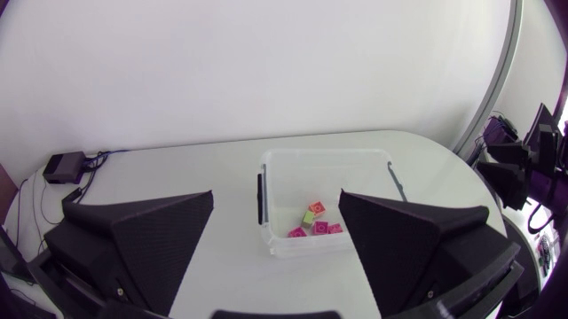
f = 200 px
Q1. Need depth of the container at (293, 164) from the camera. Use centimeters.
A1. around 40.3 centimeters

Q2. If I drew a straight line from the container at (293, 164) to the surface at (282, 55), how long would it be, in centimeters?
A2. around 30.2 centimeters

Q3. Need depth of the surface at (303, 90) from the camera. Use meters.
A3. around 0.599 meters

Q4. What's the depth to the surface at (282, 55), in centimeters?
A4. around 50.8 centimeters

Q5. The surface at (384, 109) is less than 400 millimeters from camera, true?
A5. no

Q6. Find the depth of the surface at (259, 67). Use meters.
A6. around 0.521 meters

